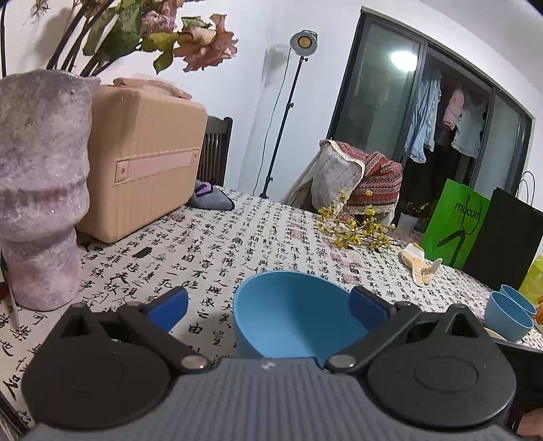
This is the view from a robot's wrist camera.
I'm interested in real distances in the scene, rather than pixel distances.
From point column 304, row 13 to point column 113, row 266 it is 2.31 m.
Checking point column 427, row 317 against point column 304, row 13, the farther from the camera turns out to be point column 304, row 13.
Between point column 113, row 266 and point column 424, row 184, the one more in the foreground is point column 113, row 266.
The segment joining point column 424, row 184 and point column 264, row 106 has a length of 2.71 m.
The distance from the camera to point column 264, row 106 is 1.81 m.
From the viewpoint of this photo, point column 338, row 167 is 1.18 m away.
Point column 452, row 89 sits 2.12 m from the camera.
